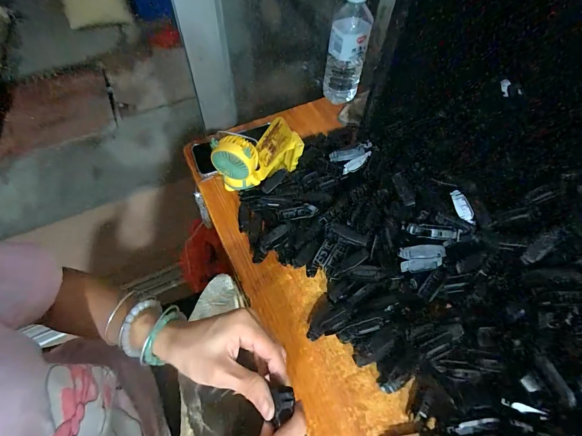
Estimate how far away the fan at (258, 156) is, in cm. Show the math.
Opposite edges: (215, 170), (303, 141)
True size ≈ 14.5 cm
Size in pixels = √((303 − 215)² + (170 − 141)²) = 93 px
Focal length ≈ 300 px
Depth = focal length × true size ÷ size in pixels = 300 × 14.5 ÷ 93 = 46.8 cm
